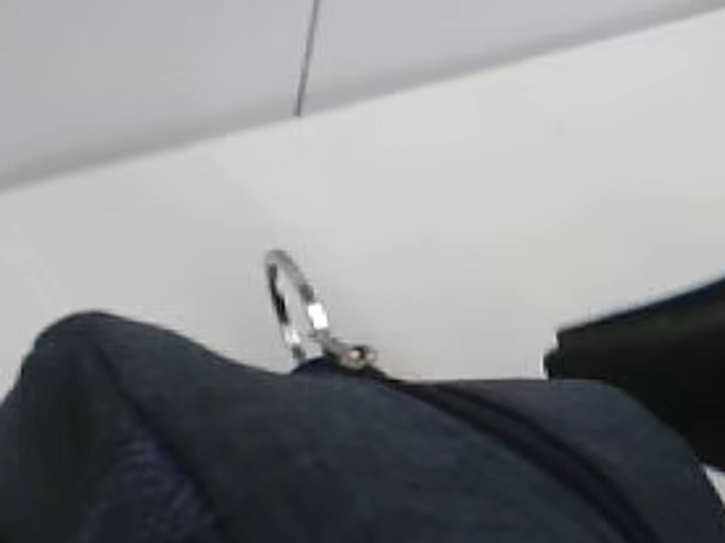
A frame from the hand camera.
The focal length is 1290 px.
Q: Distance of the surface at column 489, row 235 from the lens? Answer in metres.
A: Around 0.567 m.
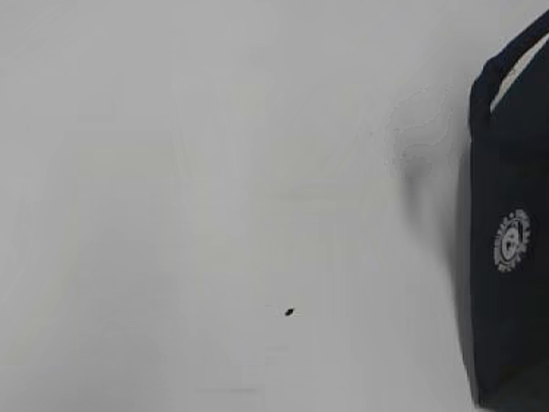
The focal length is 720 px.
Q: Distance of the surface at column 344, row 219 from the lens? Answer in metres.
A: Around 0.467 m.
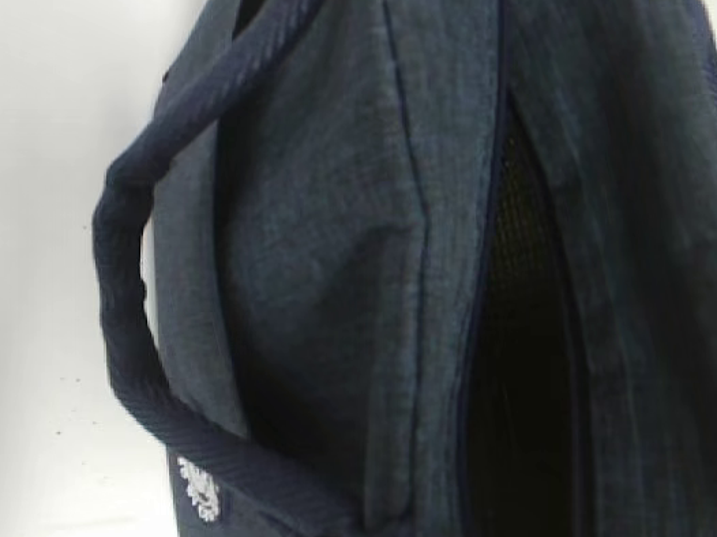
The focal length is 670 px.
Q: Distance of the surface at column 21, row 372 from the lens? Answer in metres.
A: Around 0.280 m.
